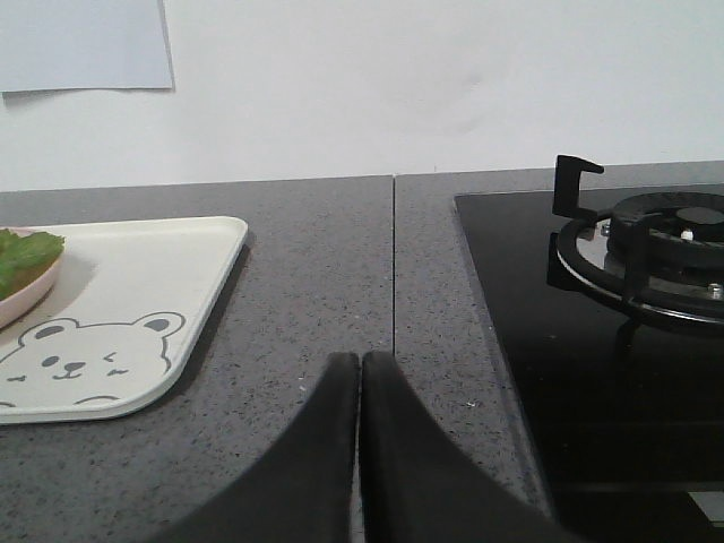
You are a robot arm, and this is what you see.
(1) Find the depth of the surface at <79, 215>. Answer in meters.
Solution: The surface at <79, 215> sits about 0.60 m away.
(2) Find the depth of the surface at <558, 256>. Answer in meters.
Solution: The surface at <558, 256> sits about 0.43 m away.
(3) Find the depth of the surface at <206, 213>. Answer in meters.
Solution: The surface at <206, 213> sits about 0.59 m away.
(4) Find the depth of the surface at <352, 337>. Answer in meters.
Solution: The surface at <352, 337> sits about 0.35 m away.
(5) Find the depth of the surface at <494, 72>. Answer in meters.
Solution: The surface at <494, 72> sits about 0.63 m away.
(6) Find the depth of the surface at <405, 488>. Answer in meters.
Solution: The surface at <405, 488> sits about 0.07 m away.
